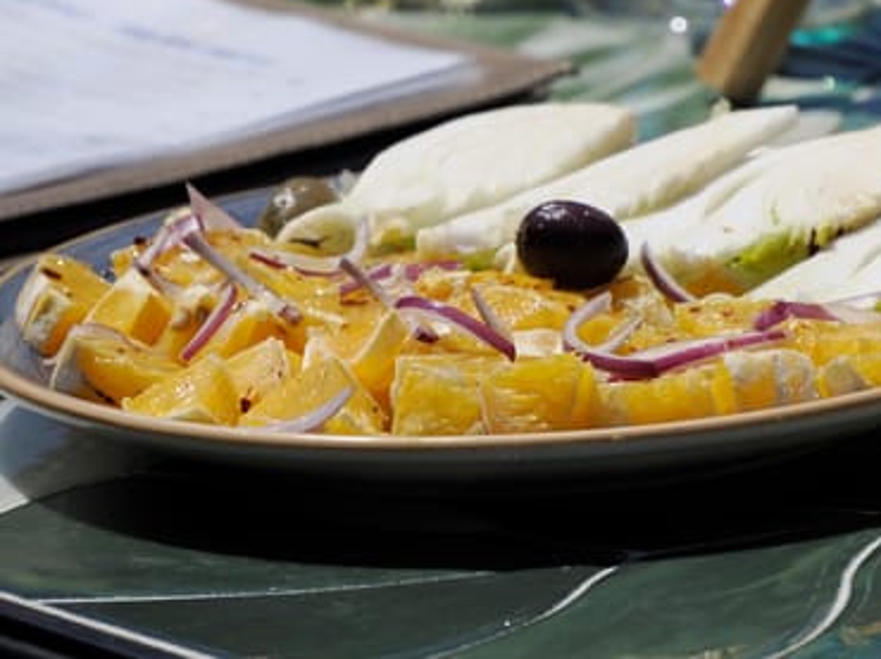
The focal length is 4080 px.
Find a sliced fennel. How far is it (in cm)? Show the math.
Location: (617, 179)
Endpoints: (422, 250), (794, 117)
Size in pixels = √((794 - 422)² + (250 - 117)²) = 395 px
Real size ≈ 9.7 cm
Distance from the camera = focal length · real size / size in pixels = 4080 · 9.7 / 395 = 100.2 cm
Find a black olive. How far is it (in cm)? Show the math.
Location: (572, 243)
Endpoints: (517, 234), (627, 255)
Size in pixels = √((627 - 517)² + (255 - 234)²) = 112 px
Real size ≈ 2.6 cm
Distance from the camera = focal length · real size / size in pixels = 4080 · 2.6 / 112 = 94.7 cm
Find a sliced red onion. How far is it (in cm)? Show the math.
Location: (651, 355)
Endpoints: (565, 343), (779, 339)
Size in pixels = √((779 - 565)² + (343 - 339)²) = 214 px
Real size ≈ 4.6 cm
Distance from the camera = focal length · real size / size in pixels = 4080 · 4.6 / 214 = 87.7 cm
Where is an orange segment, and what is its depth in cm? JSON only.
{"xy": [879, 348], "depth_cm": 87.5}
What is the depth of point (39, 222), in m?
1.132
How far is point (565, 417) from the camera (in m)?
0.853
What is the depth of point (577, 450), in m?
0.840
